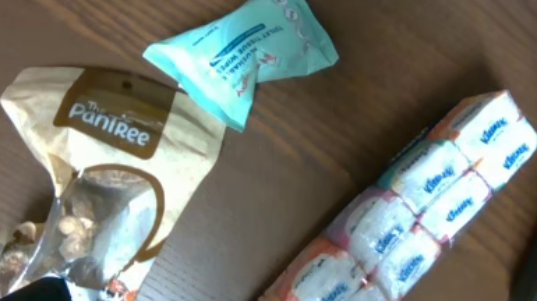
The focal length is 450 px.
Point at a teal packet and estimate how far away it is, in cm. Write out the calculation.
Pixel: (264, 45)
Endpoints: (188, 92), (310, 11)
Apparent size = sqrt((310 - 188)^2 + (92 - 11)^2) = 146 px
Physical size ≈ 11.4 cm
Depth = focal length * physical size / apparent size = 450 * 11.4 / 146 = 35.1 cm
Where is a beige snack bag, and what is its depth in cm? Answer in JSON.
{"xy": [122, 137], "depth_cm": 31.0}
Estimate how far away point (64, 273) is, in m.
0.301
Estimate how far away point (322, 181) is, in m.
0.373
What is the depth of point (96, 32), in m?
0.350
